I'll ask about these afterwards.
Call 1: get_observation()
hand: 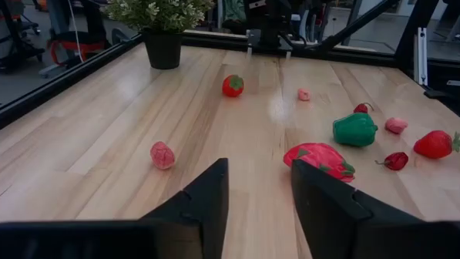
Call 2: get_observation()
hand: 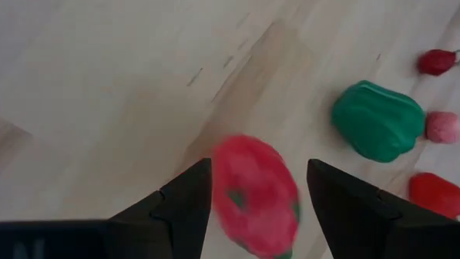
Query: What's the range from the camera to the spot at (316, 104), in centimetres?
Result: 17.9 centimeters
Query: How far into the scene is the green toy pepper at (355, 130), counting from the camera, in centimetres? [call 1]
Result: 33.6 centimeters
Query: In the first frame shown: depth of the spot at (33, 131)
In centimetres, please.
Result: 34.0 centimeters
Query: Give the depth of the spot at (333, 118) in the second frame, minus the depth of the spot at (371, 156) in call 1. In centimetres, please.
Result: -16.1 centimeters
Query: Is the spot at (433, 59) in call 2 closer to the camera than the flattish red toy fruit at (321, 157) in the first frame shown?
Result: yes
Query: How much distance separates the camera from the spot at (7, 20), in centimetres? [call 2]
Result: 11.6 centimeters
